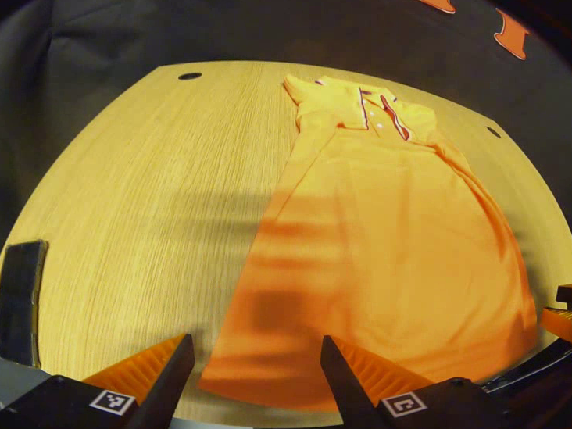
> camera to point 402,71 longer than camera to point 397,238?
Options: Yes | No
Yes
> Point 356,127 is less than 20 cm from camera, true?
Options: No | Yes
No
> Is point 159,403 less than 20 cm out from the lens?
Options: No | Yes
Yes
